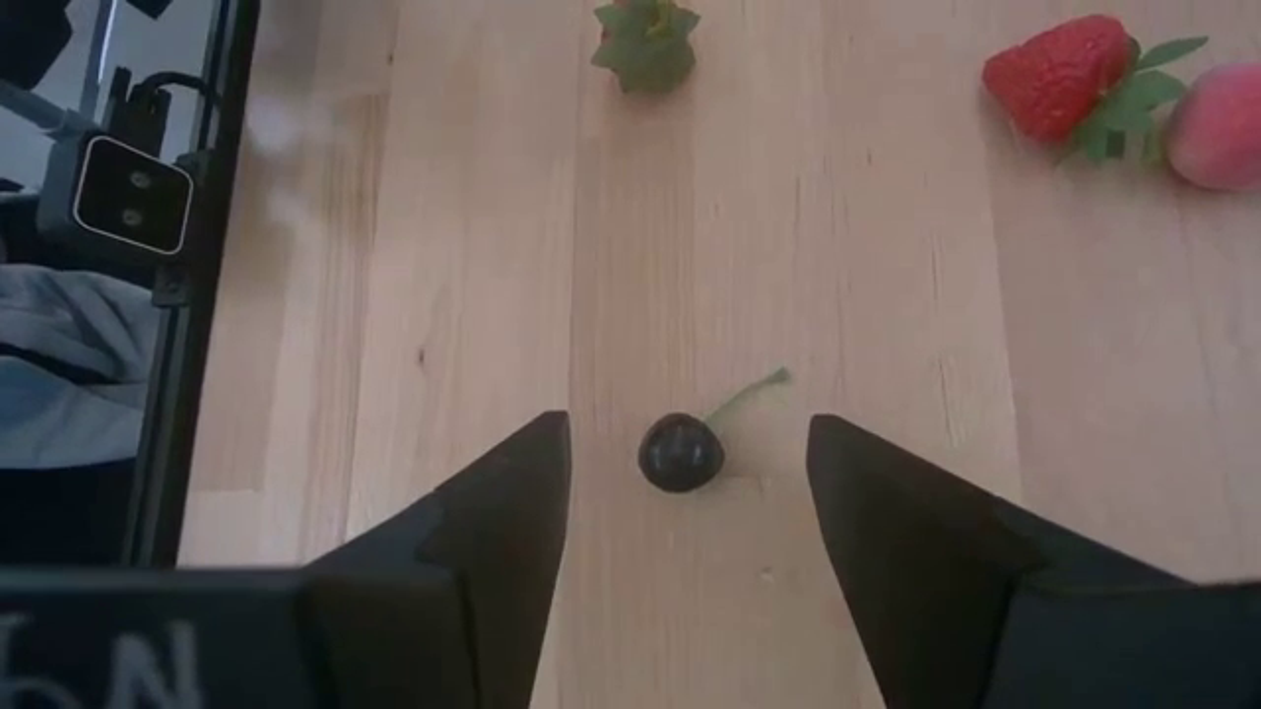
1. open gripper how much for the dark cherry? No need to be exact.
around 1 in
